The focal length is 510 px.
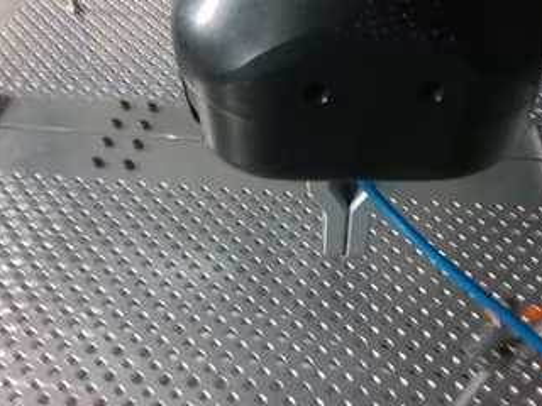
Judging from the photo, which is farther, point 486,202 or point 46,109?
point 46,109

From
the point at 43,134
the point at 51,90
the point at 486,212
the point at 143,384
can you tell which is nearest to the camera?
the point at 143,384

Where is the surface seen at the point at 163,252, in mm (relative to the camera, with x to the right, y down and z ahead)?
(-92, 43, 450)

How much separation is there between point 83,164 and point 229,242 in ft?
0.579

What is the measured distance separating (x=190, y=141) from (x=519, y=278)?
13.45 inches

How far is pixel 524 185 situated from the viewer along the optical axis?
19.39 inches

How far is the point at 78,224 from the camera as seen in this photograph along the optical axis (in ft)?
1.544

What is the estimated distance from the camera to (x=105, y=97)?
0.592 metres

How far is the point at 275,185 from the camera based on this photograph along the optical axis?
0.499 m

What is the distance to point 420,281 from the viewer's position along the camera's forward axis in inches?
16.61

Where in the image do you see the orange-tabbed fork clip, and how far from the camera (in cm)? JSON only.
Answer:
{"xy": [539, 315], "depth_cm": 39.7}

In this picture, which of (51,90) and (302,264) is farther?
(51,90)

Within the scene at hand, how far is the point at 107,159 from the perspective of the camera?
0.525 meters

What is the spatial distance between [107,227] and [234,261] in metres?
0.119

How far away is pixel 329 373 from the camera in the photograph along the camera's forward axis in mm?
372

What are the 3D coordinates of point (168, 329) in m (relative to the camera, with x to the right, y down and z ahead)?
(-0.078, 0.097, 0.400)

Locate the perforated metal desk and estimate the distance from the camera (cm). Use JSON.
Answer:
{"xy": [112, 279], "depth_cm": 43.2}

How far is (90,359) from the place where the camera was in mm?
385

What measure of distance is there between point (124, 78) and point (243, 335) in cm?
36.1
